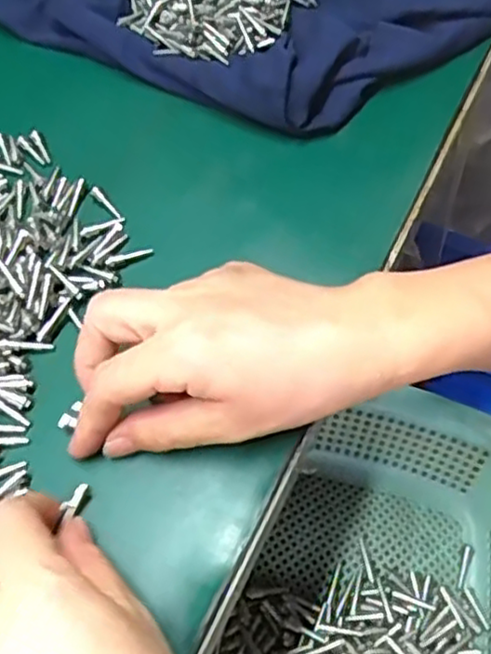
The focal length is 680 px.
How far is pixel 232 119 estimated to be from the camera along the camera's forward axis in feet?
1.293

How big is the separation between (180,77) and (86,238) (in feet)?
0.394

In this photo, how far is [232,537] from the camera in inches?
11.39

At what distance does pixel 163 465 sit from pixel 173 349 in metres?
0.069

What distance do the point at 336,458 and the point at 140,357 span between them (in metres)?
0.197

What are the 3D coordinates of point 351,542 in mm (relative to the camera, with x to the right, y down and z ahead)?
(64, 126, 414)

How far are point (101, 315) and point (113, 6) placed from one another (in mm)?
246

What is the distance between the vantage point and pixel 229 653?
392mm

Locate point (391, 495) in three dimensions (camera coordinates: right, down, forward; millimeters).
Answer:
(90, 103, 426)

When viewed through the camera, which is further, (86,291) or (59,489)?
(86,291)

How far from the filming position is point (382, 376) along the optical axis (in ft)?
0.922

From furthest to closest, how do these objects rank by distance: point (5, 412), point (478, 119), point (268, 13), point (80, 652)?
point (478, 119)
point (268, 13)
point (5, 412)
point (80, 652)

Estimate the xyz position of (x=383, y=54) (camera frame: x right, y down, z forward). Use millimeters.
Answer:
(84, -166, 396)

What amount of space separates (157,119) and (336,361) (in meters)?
0.208

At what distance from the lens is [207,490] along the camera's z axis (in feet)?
0.986

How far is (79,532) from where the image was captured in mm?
282

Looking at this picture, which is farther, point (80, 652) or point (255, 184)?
point (255, 184)

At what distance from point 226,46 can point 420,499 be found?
11.94 inches

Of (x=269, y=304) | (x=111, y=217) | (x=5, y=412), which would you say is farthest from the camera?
(x=111, y=217)

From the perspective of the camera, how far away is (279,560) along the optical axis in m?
0.413

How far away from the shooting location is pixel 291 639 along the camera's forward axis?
388mm

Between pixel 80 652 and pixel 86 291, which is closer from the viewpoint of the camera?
pixel 80 652

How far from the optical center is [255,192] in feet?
1.243
